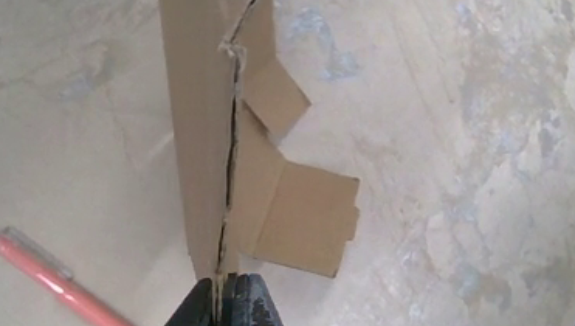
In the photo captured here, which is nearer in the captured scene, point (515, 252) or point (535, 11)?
point (515, 252)

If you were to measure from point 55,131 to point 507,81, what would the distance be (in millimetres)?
322

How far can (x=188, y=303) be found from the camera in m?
0.12

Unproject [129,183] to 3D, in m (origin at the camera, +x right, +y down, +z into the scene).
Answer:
(-0.094, 0.012, 0.392)

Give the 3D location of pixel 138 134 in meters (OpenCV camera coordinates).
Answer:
(-0.090, -0.017, 0.400)

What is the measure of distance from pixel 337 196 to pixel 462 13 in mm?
183

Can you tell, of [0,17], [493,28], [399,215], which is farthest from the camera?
[493,28]

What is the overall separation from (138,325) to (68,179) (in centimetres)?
9.3

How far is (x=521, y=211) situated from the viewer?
0.48 metres

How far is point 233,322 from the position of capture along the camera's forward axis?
0.385ft

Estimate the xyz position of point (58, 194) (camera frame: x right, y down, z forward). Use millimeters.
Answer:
(-132, 18, 377)

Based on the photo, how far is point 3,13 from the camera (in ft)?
1.28

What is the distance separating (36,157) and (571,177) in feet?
1.23

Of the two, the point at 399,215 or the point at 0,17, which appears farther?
the point at 399,215

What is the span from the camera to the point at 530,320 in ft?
1.52

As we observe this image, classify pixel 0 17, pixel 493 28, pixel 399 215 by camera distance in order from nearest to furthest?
pixel 0 17 → pixel 399 215 → pixel 493 28

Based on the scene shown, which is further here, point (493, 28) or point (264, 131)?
point (493, 28)

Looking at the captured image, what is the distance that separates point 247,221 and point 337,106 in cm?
10.8

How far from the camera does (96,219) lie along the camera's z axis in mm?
382

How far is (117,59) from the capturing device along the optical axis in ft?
1.33

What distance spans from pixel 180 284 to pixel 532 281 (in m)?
0.25

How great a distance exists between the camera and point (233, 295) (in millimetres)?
131

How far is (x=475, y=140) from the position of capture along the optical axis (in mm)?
479
